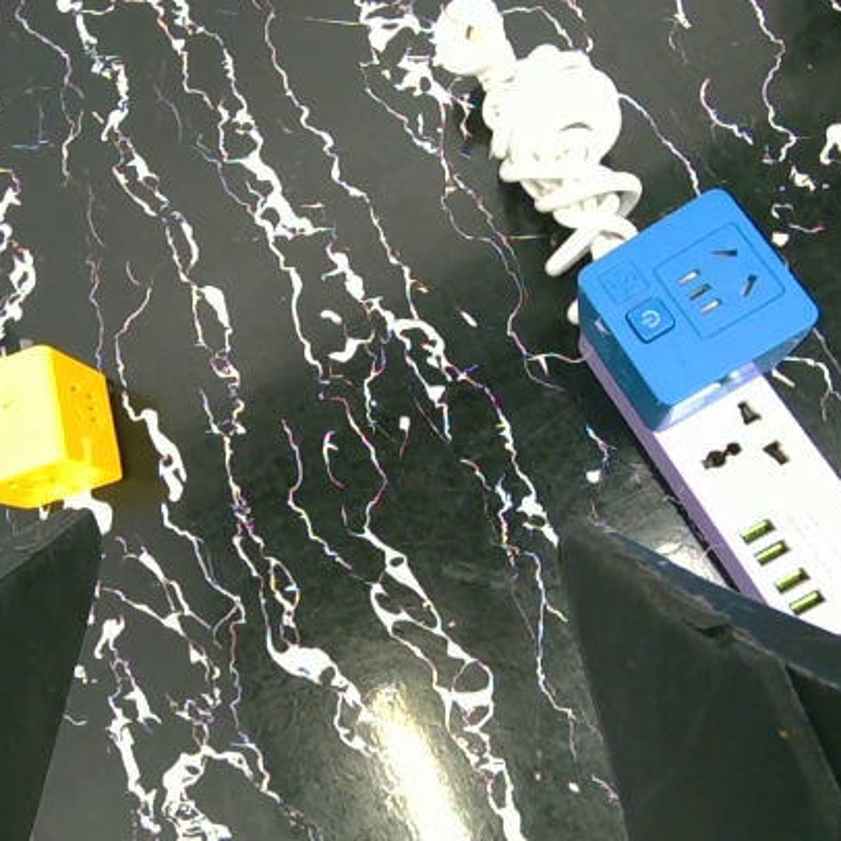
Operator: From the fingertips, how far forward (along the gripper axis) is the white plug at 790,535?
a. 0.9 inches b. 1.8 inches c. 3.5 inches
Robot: c.
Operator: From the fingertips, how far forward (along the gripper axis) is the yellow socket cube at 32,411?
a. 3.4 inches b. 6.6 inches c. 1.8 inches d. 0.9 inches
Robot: b.
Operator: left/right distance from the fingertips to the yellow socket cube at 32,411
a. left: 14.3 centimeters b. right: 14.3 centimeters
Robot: a.
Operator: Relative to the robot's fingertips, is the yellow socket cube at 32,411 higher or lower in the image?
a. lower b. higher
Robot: b.
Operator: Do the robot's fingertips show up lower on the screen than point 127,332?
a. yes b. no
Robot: a.
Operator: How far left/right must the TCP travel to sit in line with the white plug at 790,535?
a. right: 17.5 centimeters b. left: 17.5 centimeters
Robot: a.
